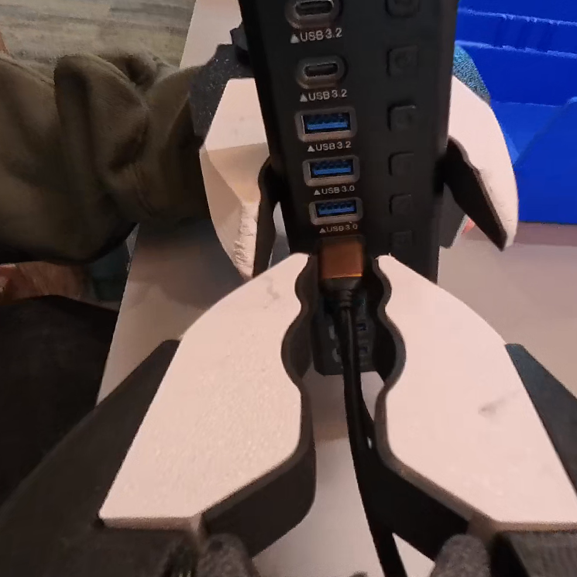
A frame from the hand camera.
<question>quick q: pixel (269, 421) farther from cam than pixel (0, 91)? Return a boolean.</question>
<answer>False</answer>
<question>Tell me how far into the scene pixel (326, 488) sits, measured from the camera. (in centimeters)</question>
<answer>20.8 cm.</answer>
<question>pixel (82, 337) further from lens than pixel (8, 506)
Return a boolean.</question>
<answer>True</answer>
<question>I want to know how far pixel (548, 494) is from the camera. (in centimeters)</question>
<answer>6.2 cm.</answer>
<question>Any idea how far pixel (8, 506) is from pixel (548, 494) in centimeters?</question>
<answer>7.5 cm.</answer>
